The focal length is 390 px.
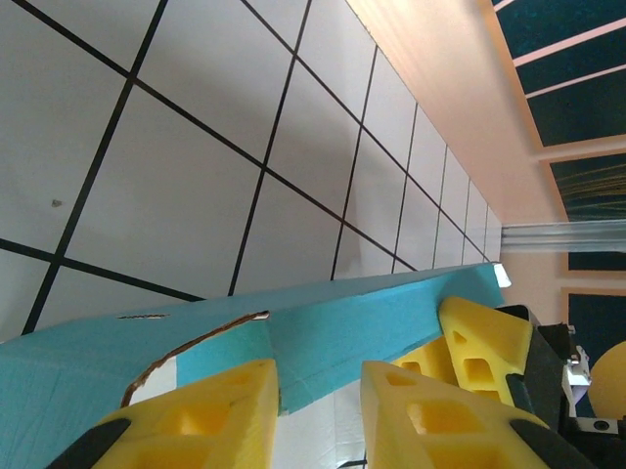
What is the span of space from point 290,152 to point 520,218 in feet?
1.91

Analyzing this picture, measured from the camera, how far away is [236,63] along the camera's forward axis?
0.26 metres

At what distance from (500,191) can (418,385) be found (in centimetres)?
63.6

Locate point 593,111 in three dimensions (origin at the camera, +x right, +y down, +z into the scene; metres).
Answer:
(0.315, -0.139, 0.427)

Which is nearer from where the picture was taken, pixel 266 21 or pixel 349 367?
pixel 349 367

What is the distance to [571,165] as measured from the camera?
52.8cm

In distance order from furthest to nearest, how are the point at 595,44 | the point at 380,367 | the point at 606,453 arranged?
1. the point at 595,44
2. the point at 606,453
3. the point at 380,367

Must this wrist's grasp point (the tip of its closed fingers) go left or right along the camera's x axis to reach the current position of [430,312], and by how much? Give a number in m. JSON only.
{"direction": "right", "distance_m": 0.054}

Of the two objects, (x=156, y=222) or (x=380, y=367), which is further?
(x=156, y=222)

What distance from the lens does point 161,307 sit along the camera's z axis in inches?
8.16

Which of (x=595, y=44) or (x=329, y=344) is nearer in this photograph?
(x=329, y=344)

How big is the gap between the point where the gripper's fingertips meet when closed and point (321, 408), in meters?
0.24

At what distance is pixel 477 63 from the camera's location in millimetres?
397

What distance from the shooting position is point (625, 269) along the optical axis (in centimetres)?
64.5

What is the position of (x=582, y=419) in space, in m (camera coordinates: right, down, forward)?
(0.132, 0.089, 0.187)

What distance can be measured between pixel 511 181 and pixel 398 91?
0.28m

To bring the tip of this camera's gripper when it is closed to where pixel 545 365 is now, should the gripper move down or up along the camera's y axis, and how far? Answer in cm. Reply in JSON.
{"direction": "down", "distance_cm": 2.2}

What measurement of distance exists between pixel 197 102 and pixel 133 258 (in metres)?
0.10

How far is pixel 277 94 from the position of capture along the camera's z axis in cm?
28.5

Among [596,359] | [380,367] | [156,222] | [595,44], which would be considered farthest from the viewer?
[596,359]

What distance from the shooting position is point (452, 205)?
21.61 inches

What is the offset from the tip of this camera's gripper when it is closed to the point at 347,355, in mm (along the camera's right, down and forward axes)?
(11, 6, 37)

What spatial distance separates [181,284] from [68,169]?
82 mm

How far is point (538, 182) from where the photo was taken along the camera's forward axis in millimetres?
584

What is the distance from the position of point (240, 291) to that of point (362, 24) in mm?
294

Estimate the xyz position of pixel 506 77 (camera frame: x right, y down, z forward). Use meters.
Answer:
(0.207, -0.169, 0.407)

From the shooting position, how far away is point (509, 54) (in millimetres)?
379
